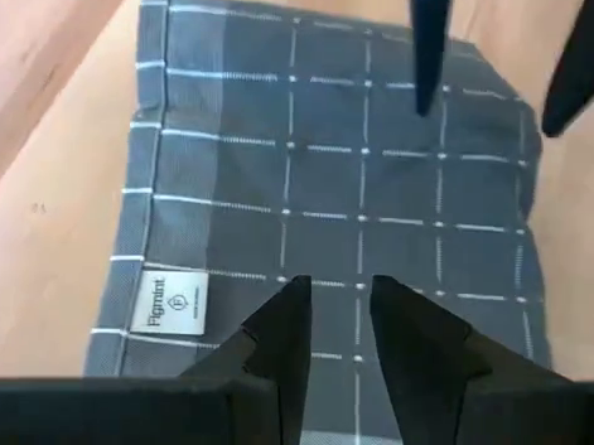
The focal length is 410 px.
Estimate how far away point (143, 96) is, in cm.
21.3
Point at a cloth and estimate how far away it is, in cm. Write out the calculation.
Position in the image: (297, 179)
Opposite edges: (124, 198), (538, 262)
Size in pixels = sqrt((538 - 124)^2 + (262 - 198)^2) = 419 px
Actual size: about 21.3 cm
Distance = focal length * actual size / size in pixels = 410 * 21.3 / 419 = 20.8 cm
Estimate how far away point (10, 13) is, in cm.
23.3
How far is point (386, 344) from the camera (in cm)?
9.2
